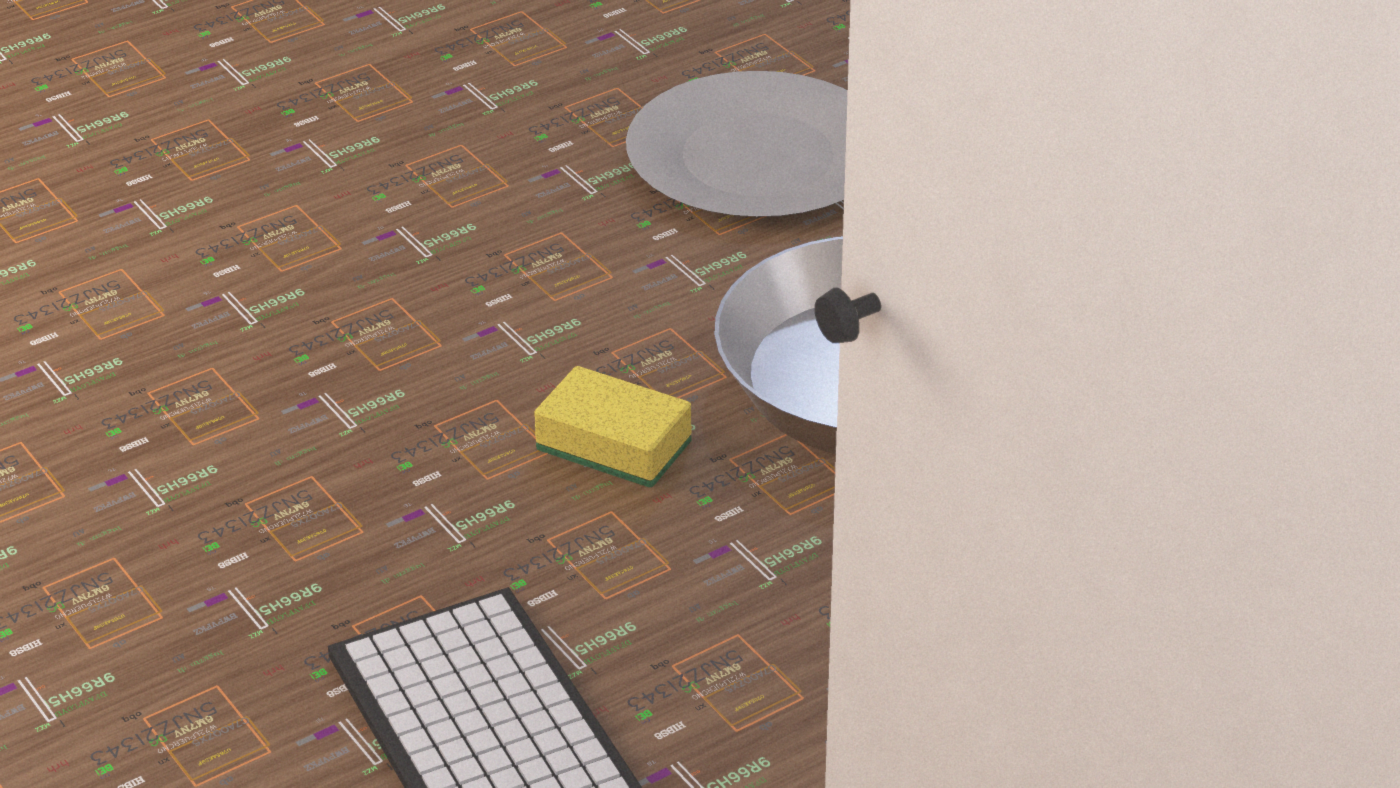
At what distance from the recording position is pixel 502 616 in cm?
194.8

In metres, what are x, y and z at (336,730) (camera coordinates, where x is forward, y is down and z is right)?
(1.889, 0.216, -0.234)

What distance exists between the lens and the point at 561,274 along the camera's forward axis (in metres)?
2.283

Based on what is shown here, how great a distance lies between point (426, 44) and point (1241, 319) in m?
1.473

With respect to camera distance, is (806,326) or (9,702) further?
(806,326)

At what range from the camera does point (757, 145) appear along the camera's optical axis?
7.933 feet

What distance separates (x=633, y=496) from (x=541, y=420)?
0.087 meters

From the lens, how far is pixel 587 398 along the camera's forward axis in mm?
2101

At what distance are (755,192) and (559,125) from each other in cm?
19.4

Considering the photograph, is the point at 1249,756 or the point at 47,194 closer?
the point at 1249,756

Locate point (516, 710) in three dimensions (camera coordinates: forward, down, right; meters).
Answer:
(1.879, 0.203, -0.117)

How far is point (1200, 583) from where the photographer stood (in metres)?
1.270

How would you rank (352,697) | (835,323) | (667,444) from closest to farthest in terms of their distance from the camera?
(835,323)
(352,697)
(667,444)

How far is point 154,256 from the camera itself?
7.558ft

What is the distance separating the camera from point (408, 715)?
1.875 metres

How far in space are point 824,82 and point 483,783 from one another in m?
0.853

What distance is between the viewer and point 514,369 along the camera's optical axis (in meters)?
2.188

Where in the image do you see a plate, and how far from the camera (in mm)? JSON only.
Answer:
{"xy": [745, 143], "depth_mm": 2420}
